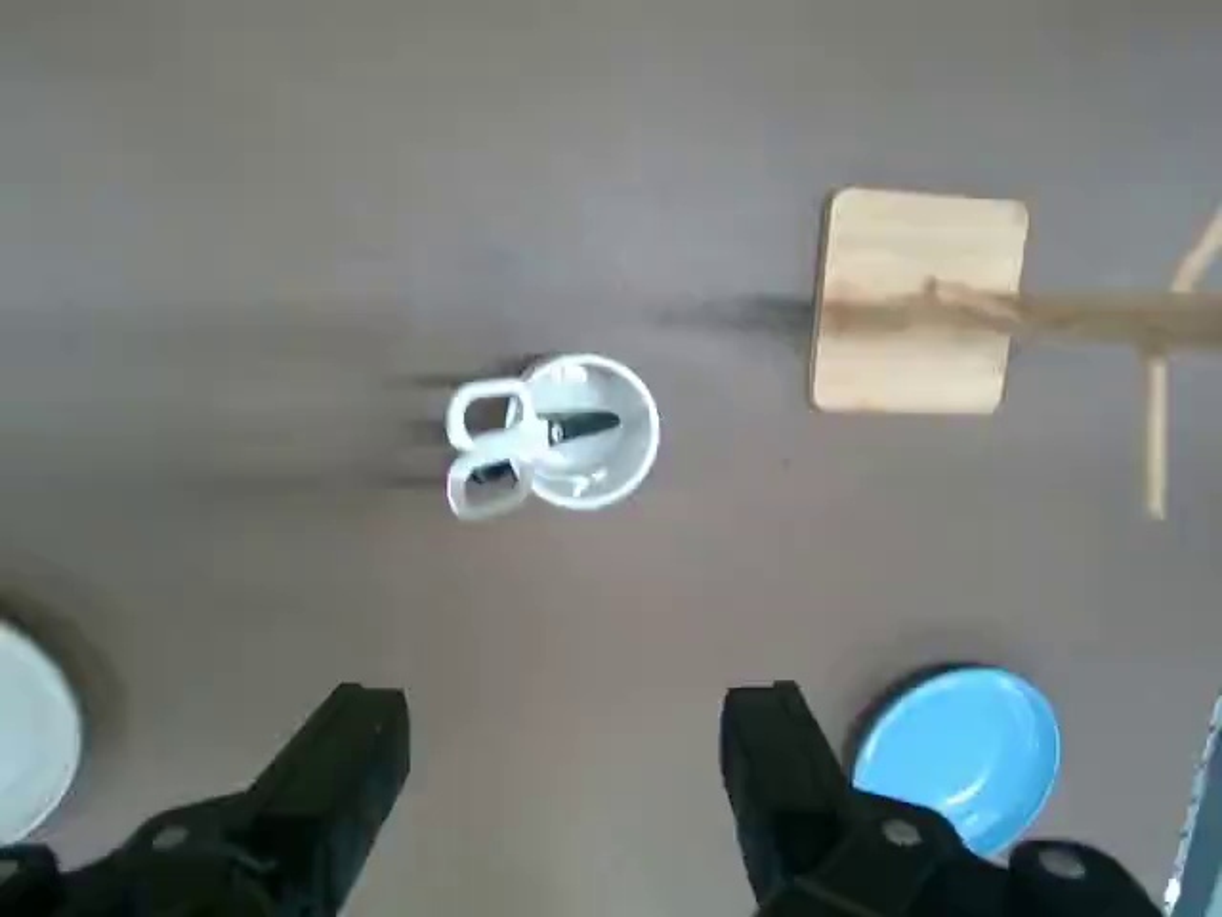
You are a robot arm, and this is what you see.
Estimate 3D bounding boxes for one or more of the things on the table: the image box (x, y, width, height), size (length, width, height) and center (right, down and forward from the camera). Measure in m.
- white cup: [447, 353, 214, 167]; [0.125, 0.092, 0.131]; [-0.036, -0.017, 0.475] m

